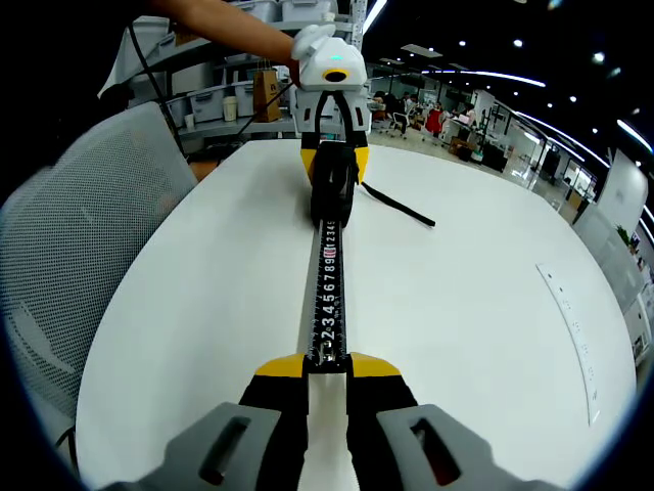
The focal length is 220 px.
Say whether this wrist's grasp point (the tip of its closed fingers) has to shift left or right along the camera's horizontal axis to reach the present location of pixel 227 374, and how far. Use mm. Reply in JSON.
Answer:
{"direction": "left", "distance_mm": 78}

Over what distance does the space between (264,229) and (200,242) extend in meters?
0.078

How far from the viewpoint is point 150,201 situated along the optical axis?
0.772 feet

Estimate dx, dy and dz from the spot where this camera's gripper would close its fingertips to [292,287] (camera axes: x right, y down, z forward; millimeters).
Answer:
(-38, -32, 62)

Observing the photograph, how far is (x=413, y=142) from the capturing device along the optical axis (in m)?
3.677

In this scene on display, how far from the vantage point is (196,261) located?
0.197 meters

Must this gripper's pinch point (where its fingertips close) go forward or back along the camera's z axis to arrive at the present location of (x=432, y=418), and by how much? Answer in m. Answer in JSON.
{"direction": "back", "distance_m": 0.078}

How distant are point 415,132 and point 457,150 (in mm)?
1243

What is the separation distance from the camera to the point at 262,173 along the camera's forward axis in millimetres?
358

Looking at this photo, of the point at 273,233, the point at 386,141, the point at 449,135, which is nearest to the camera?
the point at 273,233

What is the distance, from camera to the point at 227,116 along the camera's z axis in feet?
3.161

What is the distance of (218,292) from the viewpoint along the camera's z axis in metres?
0.174

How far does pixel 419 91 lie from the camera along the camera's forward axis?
13.166ft

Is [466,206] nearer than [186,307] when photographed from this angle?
No

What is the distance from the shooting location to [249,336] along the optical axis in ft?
0.489

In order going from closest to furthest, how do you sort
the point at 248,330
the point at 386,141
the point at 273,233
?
the point at 248,330 < the point at 273,233 < the point at 386,141

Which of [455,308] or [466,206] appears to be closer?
[455,308]

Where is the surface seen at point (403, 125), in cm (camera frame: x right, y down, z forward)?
(148.0, -263.1, 369.5)

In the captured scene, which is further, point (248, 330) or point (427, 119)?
point (427, 119)

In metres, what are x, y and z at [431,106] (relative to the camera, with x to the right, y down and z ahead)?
(2.458, -3.579, 3.955)

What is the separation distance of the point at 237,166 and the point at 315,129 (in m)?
0.222

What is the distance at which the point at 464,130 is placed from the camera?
11.720 feet

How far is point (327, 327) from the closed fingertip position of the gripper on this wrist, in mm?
18

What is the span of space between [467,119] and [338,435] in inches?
223.75

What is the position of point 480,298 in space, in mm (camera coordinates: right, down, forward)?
(164, 49, 192)

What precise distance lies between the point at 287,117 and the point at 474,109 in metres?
5.147

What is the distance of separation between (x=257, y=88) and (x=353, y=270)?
1.061 meters
